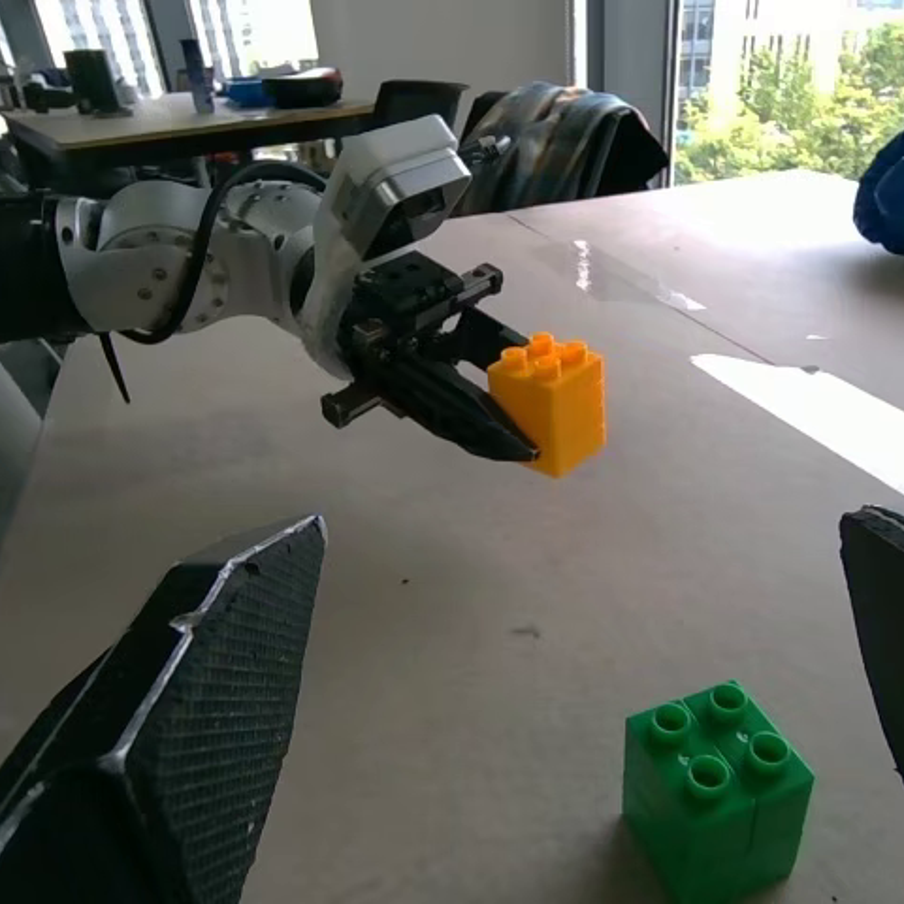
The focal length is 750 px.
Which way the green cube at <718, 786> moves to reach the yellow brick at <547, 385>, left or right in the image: left.
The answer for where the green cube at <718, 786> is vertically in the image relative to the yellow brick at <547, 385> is down.
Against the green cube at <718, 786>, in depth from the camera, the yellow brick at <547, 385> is farther.
